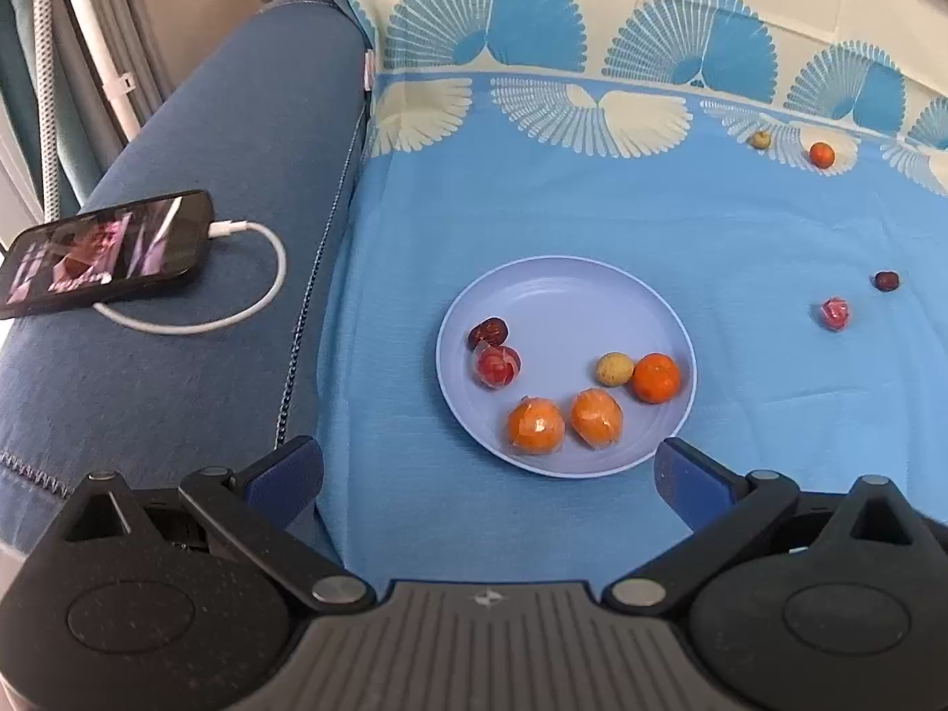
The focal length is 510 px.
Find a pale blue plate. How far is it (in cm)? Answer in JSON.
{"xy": [562, 299], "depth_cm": 43.3}
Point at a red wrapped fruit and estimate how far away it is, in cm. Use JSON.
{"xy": [497, 366], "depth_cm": 36.9}
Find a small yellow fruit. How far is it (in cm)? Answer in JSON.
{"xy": [612, 369], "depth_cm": 37.6}
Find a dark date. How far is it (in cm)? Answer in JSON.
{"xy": [486, 332], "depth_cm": 39.6}
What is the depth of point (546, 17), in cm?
57.9
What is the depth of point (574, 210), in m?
0.521
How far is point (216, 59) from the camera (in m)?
0.435
